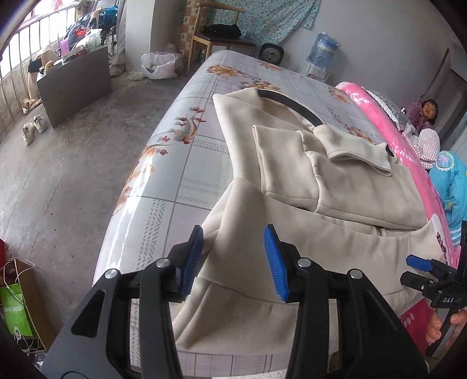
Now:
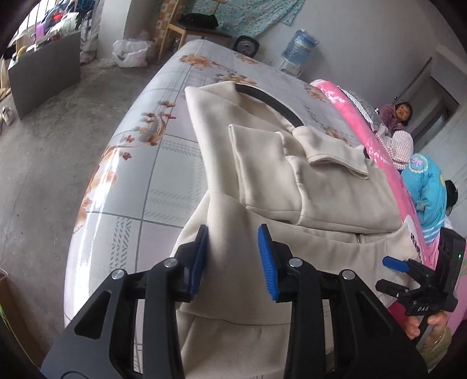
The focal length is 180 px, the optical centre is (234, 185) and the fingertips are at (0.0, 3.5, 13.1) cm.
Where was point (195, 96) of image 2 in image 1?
[221, 102]
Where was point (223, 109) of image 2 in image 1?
[247, 112]
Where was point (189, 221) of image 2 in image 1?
[216, 204]
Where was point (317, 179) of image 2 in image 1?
[336, 173]
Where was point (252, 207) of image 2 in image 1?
[272, 193]
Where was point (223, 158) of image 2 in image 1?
[247, 153]
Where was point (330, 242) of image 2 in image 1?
[348, 231]
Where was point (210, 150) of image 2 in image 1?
[235, 146]
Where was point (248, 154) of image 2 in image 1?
[269, 150]
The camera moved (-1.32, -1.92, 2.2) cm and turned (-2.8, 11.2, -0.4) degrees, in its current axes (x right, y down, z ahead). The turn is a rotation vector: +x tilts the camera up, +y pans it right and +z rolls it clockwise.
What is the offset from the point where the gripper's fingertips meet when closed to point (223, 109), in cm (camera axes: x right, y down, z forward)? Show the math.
Same point in image 1: (247, 112)
Lens distortion: too large to triangulate
Depth ≈ 20.9 cm
Right of the camera ≈ -1.4 cm
Down from the camera ≈ -9.6 cm
From the fingertips = (right, down, depth) - fingertips = (-1.4, -9.6, 20.9) - (0.0, 3.5, 13.1) = (-1.4, -13.1, 7.8) cm
Is that point where the fingertips would close? no
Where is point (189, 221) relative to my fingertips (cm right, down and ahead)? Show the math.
Same point in image 1: (216, 204)
Lens distortion: small
Without the rotation = (216, 204) rotated by (2.8, -11.2, 0.4) degrees = (179, 195)
Parallax in y = 195 - 221 = -26 px
Pixels from centre = 195 - 185 = 10 px
Depth = (focal length × move down - pixels from centre × move ahead) / parallax = (180 × (-1.92) - 10 × 2.2) / (-26) = (-345.6 - 22) / (-26) = -367.6 / (-26) = 14.1 cm
Right of the camera ≈ -3.7 cm
Down from the camera ≈ 2.9 cm
From the fingertips = (right, down, depth) - fingertips = (-3.7, 2.9, 14.1) - (0.0, 3.5, 13.1) = (-3.7, -0.6, 1.0) cm
Is that point where the fingertips would close? maybe
